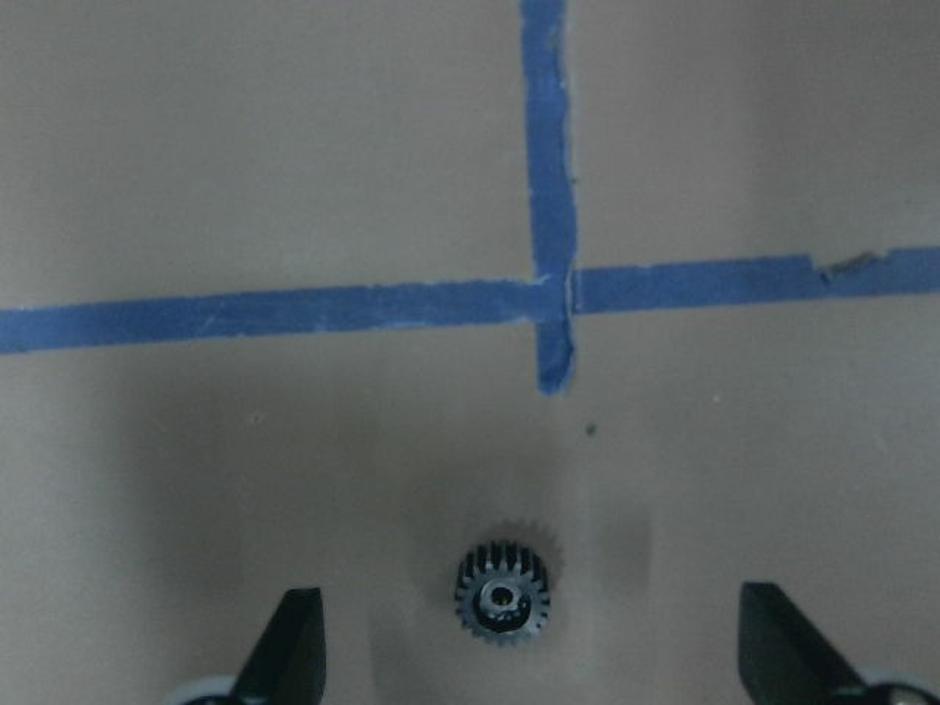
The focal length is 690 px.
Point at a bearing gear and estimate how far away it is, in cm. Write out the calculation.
Position in the image: (501, 595)
Endpoints: (455, 598), (546, 588)
Size in the image = sqrt((546 - 455)^2 + (598 - 588)^2) = 92 px
Real size: about 2.4 cm
Depth = focal length * real size / size in the image = 690 * 2.4 / 92 = 18.0 cm
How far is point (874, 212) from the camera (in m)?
0.16
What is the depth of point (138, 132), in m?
0.15
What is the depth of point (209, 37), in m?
0.14
